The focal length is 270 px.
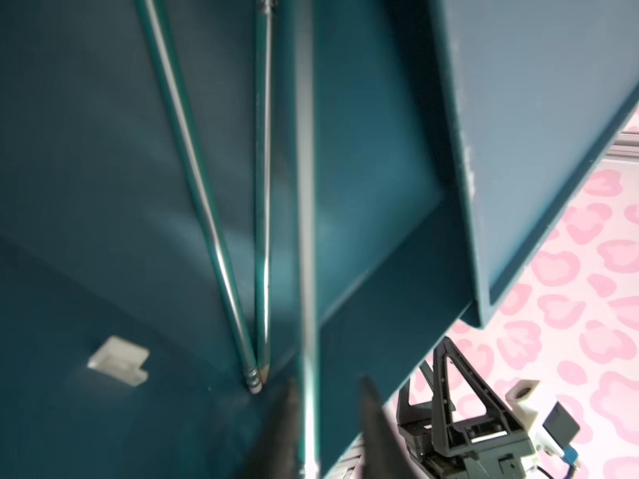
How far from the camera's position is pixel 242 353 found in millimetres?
139

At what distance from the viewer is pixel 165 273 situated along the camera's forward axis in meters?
0.110

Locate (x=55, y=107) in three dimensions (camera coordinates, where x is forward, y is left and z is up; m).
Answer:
(0.079, 0.074, 0.035)

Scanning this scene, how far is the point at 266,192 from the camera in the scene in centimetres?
11.6

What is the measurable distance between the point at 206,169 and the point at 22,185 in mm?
50

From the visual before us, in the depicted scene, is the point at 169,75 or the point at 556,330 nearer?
the point at 169,75

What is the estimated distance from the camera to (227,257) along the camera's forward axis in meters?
0.119

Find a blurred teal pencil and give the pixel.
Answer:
(306, 249)

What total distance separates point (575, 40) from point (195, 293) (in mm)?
165

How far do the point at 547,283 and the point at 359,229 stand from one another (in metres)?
0.541

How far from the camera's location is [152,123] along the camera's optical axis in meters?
0.091

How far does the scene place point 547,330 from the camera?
47.6cm

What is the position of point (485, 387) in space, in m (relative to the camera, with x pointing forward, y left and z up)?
(0.219, -0.138, -0.116)

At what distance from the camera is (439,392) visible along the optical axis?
21.8cm

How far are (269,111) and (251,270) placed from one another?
0.067m

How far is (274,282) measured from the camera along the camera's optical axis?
0.457 ft

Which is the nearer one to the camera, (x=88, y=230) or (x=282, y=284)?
(x=88, y=230)

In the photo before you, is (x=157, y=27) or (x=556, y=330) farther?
(x=556, y=330)
